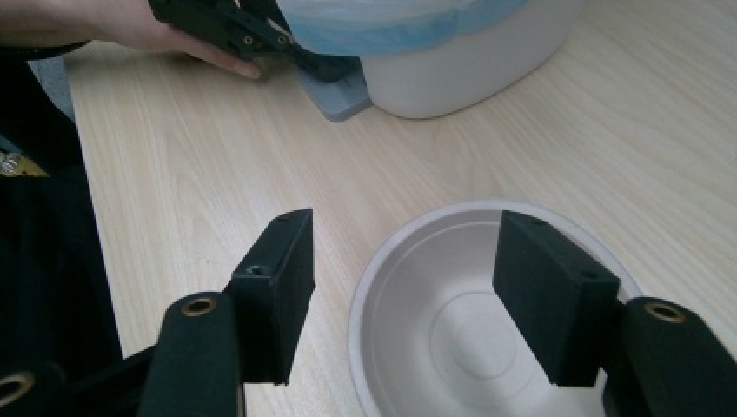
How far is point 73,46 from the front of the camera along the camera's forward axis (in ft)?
1.028

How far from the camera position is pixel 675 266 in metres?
0.210

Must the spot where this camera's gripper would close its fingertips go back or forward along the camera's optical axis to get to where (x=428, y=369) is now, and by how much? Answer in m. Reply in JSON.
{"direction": "forward", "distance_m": 0.090}

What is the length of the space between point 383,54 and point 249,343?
0.602 feet

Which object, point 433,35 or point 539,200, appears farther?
point 539,200

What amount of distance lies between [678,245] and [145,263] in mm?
330

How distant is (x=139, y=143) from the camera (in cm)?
29.9

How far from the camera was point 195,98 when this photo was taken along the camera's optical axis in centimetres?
31.3

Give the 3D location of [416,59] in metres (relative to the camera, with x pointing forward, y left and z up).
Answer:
(0.215, -0.027, 0.084)

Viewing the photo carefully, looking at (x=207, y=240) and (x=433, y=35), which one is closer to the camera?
(x=433, y=35)

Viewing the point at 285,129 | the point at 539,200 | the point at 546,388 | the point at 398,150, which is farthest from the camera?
the point at 285,129

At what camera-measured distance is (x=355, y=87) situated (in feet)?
0.923

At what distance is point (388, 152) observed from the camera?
0.873ft

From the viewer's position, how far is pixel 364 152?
26.8cm

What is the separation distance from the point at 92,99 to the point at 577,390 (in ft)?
1.358

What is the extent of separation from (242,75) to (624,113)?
0.957ft

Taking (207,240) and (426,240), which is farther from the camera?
(207,240)

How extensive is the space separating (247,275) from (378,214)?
179mm

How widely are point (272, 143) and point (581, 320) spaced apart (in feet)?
0.821

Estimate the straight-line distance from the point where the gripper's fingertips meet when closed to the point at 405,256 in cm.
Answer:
8.5

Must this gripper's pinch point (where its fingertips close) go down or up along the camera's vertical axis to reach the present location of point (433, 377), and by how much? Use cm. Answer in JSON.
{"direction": "down", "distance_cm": 8.4}

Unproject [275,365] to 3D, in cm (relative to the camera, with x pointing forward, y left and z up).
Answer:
(7.3, 1.8, -3.1)

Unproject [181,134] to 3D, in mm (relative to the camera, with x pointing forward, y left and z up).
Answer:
(297, 147, 58)

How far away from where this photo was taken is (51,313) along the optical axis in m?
0.277

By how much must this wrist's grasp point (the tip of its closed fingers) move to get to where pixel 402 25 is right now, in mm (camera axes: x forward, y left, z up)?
(71, -8, 96)

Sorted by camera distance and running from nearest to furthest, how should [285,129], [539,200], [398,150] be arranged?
[539,200], [398,150], [285,129]

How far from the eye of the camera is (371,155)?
0.266 meters
